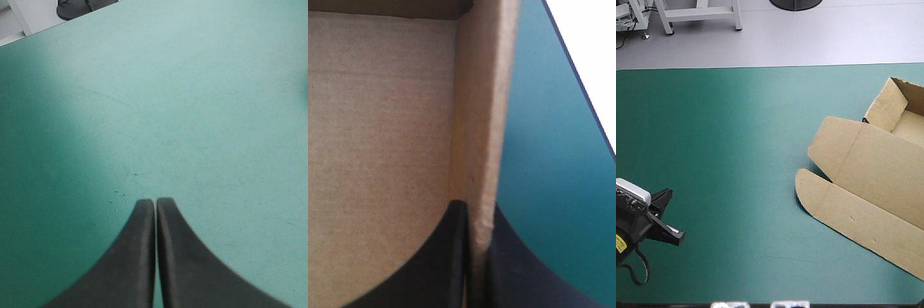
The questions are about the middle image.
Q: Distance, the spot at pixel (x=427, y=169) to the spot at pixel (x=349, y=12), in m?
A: 0.09m
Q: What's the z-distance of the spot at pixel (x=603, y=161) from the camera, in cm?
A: 20cm
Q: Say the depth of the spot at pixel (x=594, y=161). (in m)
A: 0.20m
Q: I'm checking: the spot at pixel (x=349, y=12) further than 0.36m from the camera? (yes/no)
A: no
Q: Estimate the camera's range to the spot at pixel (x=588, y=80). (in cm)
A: 19cm
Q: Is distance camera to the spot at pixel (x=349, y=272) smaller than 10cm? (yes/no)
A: no
